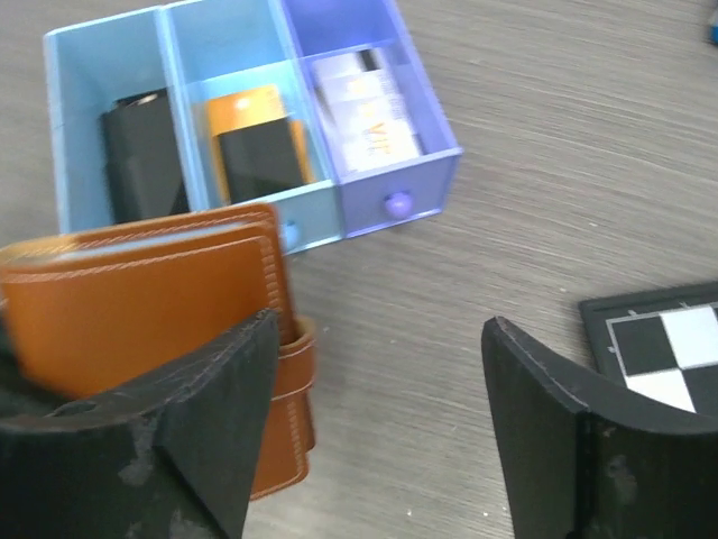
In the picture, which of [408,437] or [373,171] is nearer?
[373,171]

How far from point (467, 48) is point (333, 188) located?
21.6 centimetres

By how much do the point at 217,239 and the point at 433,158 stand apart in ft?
0.567

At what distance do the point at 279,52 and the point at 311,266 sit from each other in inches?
6.96

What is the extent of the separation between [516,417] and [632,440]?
0.175 ft

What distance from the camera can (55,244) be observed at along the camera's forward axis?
138 mm

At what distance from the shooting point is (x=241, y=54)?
37.7 centimetres

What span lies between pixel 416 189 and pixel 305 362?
7.05 inches

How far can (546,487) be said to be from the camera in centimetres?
9.0

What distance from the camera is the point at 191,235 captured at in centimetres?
13.7

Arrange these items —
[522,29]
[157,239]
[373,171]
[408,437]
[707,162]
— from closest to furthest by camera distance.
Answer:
[157,239] → [373,171] → [408,437] → [707,162] → [522,29]

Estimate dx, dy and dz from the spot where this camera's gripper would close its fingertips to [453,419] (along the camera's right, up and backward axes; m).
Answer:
(0.053, -0.076, -0.150)

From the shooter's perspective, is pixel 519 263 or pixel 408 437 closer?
pixel 408 437

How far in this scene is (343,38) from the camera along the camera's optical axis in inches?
14.84

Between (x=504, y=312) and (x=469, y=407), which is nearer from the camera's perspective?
(x=469, y=407)

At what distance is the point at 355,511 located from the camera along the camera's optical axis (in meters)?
0.283

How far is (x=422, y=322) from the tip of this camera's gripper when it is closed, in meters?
0.177

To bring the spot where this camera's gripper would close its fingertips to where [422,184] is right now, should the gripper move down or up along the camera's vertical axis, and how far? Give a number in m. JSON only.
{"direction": "up", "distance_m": 0.071}

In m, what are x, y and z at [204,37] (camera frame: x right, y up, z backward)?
(-0.110, 0.166, -0.354)

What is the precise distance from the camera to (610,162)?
0.361 m

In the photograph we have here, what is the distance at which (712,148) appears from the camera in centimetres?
36.3

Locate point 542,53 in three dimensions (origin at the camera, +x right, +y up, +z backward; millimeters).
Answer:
(155, 183, -400)

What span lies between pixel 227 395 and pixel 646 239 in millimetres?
335

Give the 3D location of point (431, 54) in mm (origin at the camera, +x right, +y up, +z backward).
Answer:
(61, 180, -402)

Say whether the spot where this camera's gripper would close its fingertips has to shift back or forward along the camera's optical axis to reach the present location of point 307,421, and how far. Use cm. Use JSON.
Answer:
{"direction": "forward", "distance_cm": 2.9}

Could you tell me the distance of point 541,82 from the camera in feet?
1.274

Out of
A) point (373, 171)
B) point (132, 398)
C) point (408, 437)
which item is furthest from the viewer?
point (408, 437)
